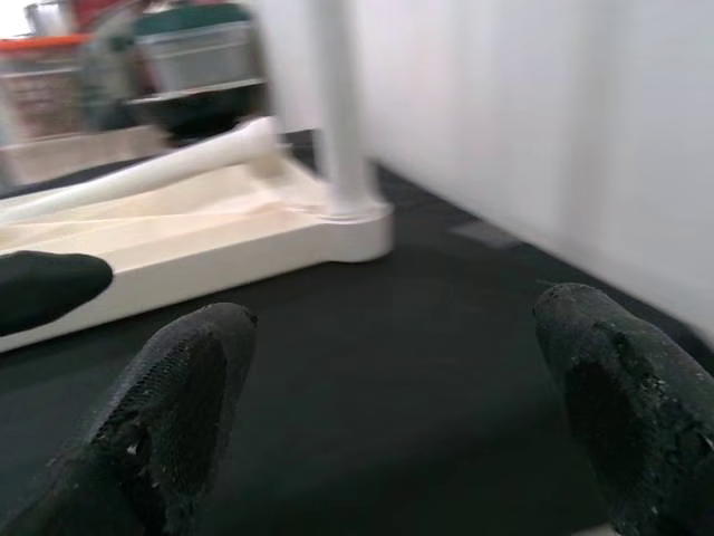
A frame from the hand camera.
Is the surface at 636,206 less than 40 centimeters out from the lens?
yes

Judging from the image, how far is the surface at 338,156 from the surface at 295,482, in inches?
9.4

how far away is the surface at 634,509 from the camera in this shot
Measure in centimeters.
6.8

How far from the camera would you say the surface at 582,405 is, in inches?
3.2

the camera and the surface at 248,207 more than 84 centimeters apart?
no

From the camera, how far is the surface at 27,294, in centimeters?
16.7

